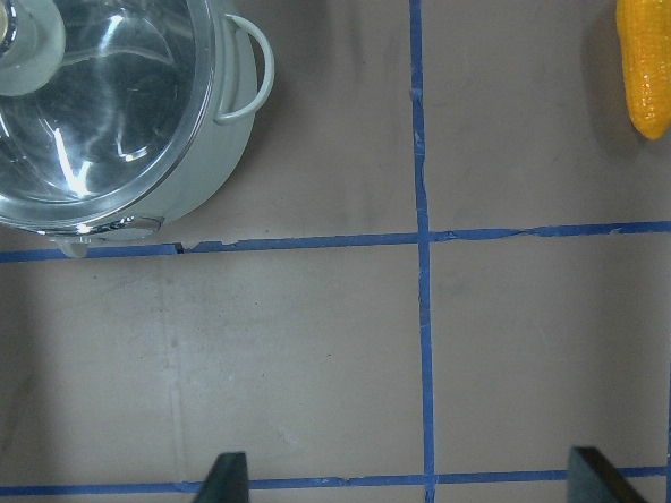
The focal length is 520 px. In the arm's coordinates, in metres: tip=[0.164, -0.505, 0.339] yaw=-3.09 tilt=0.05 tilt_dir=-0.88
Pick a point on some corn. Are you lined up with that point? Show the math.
Corn: at (646, 22)
Where the gripper would land: (390, 315)
Offset right in the image ≈ 0.213 m
Offset up in the image ≈ 0.248 m
Image right, in the arm's axes = (cos(yaw), sin(yaw)) = (cos(-3.09), sin(-3.09)) = (-0.999, -0.052)
Image up, in the arm's axes = (-sin(yaw), cos(yaw)) = (0.052, -0.999)
Move = offset right × image right + offset up × image up = 0.213 × (-0.999, -0.052) + 0.248 × (0.052, -0.999) = (-0.200, -0.259) m
Target = tip + move = (0.164, -0.505) + (-0.200, -0.259) = (-0.036, -0.764) m
Distance to move = √((-0.200)² + (-0.259)²) = 0.327 m
Lined up (within 0.02 m)? 0.327 ≥ 0.02, so no
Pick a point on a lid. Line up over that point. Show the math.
Lid: at (96, 133)
Where the gripper would land: (390, 315)
Offset right in the image ≈ -0.220 m
Offset up in the image ≈ 0.154 m
Image right, in the arm's axes = (cos(yaw), sin(yaw)) = (cos(-3.09), sin(-3.09)) = (-0.999, -0.052)
Image up, in the arm's axes = (-sin(yaw), cos(yaw)) = (0.052, -0.999)
Move = offset right × image right + offset up × image up = -0.220 × (-0.999, -0.052) + 0.154 × (0.052, -0.999) = (0.228, -0.142) m
Target = tip + move = (0.164, -0.505) + (0.228, -0.142) = (0.392, -0.647) m
Distance to move = √(0.228² + (-0.142)²) = 0.269 m
Lined up before moving (within 0.02 m)? 0.269 ≥ 0.02, so no
